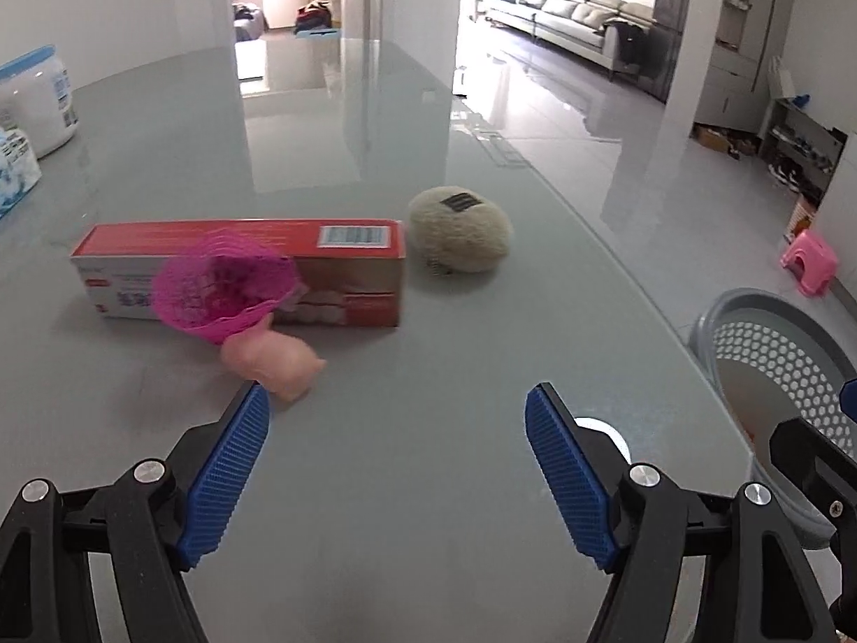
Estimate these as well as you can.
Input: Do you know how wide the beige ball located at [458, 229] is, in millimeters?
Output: 70 mm
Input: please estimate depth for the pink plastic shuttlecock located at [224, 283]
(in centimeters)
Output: 22.1 cm
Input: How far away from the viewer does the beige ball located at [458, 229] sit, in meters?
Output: 0.263 m
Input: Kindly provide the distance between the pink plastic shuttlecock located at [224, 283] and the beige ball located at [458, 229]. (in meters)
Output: 0.142 m
